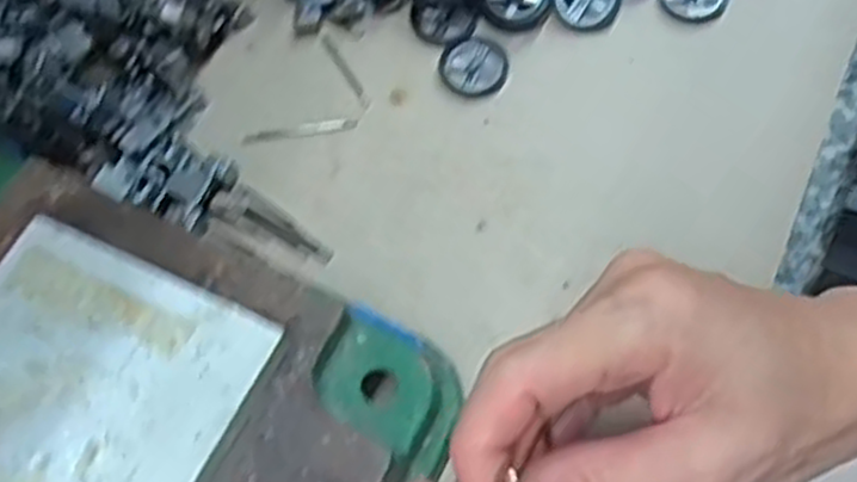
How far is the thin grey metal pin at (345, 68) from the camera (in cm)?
37.5
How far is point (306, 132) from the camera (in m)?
0.361
